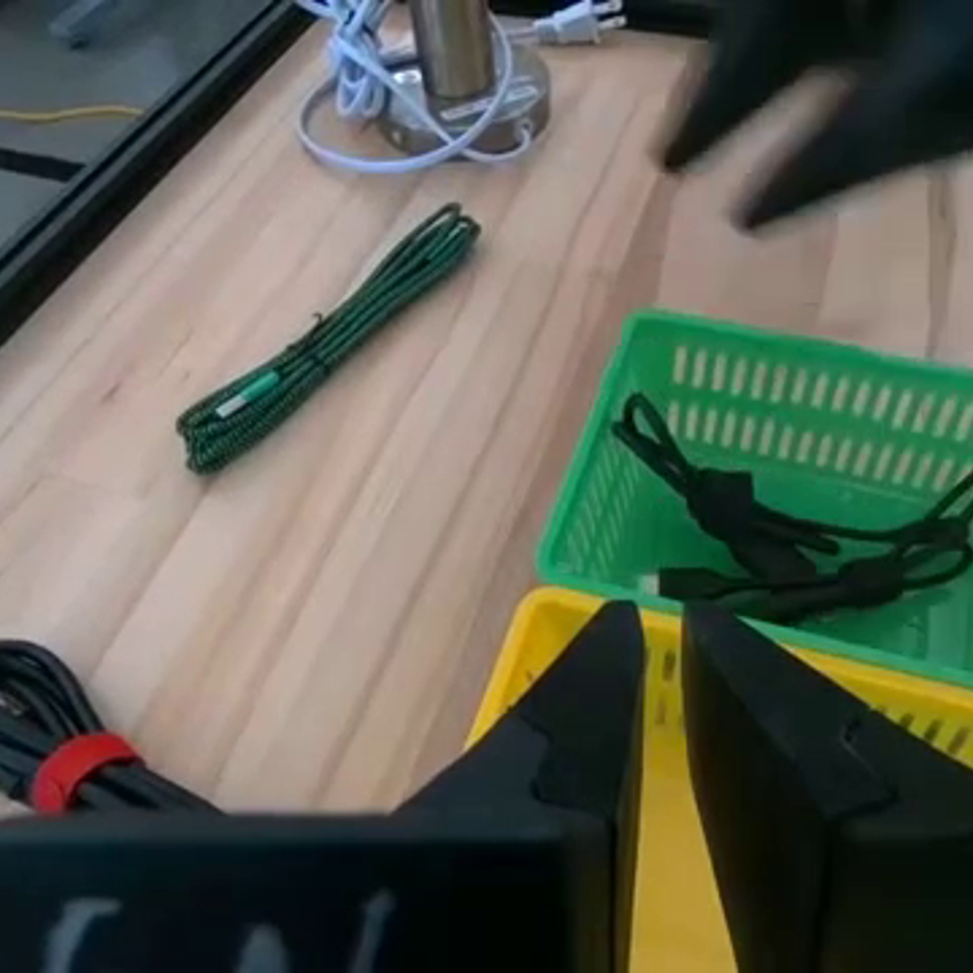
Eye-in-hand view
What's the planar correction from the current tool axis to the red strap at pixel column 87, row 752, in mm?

151 millimeters left, then 97 millimeters down

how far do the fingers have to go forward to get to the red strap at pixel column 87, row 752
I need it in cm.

10.8 centimeters

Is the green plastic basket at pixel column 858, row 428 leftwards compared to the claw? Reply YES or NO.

NO

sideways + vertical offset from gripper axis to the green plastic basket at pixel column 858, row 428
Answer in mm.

84 millimeters right, then 27 millimeters down

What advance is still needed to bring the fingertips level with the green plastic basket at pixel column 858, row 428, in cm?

19.9 centimeters

